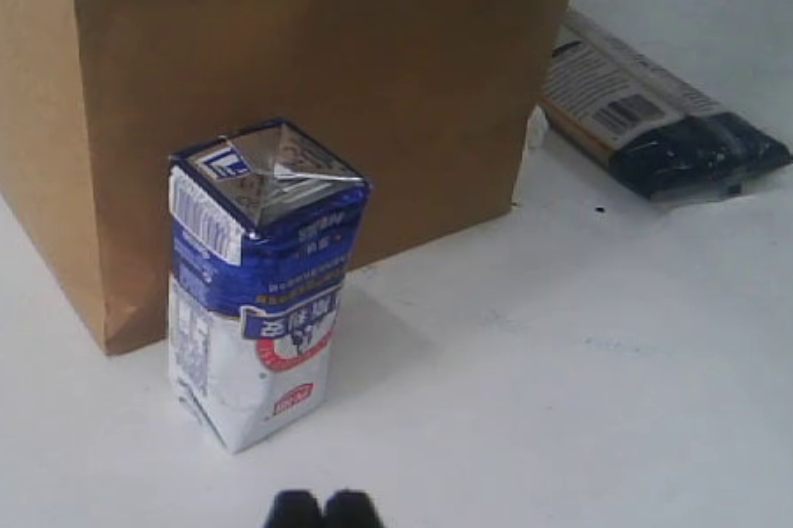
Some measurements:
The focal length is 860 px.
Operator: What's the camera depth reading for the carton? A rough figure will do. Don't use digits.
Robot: Ten inches
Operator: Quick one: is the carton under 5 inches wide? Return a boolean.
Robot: True
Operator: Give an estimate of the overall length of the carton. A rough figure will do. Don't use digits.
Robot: Four inches
